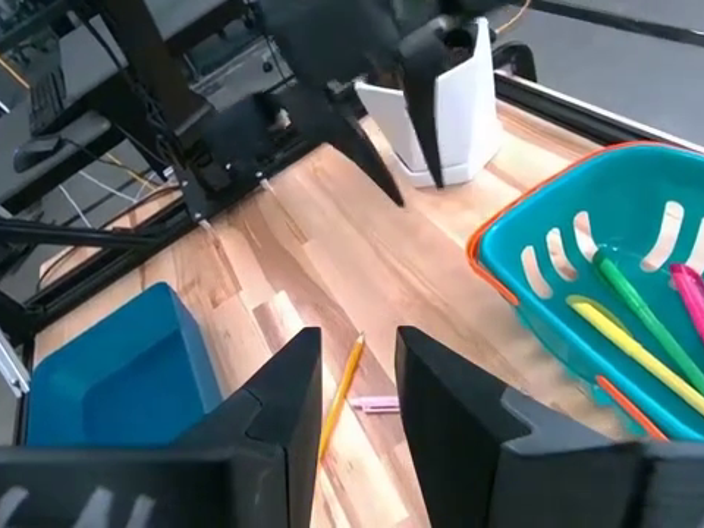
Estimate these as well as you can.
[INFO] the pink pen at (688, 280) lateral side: Right
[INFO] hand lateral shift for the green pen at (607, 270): Right: 228 mm
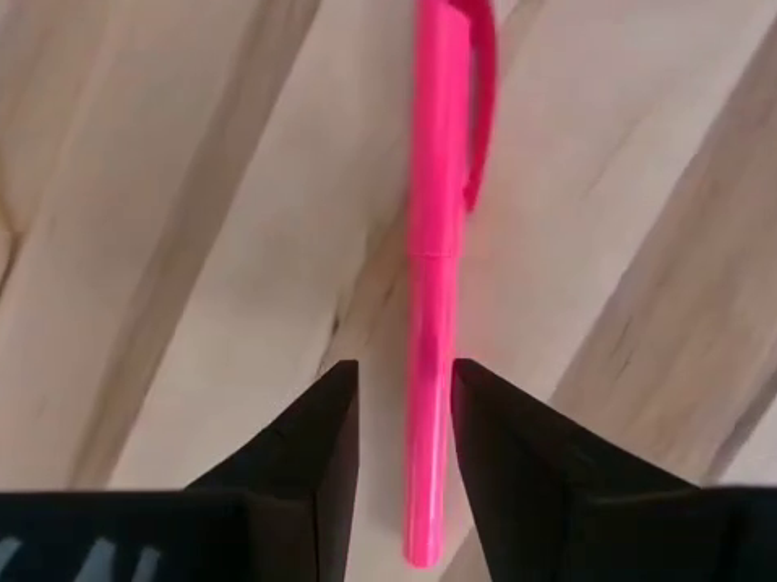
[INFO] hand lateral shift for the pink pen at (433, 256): Right: 5 mm
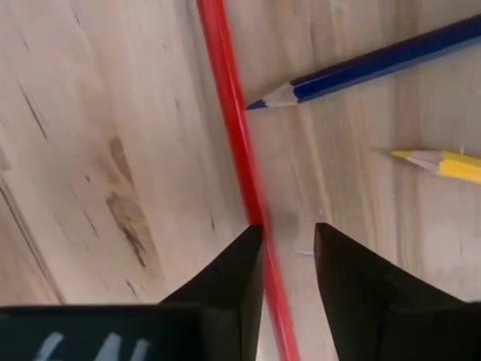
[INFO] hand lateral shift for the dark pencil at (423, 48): Right: 36 mm
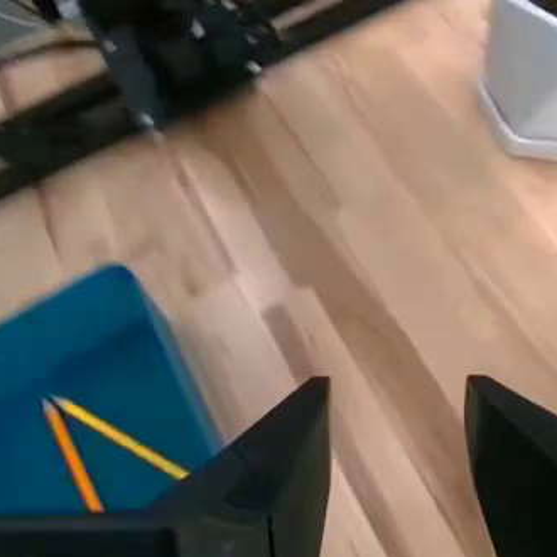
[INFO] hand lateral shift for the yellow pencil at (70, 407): Left: 224 mm
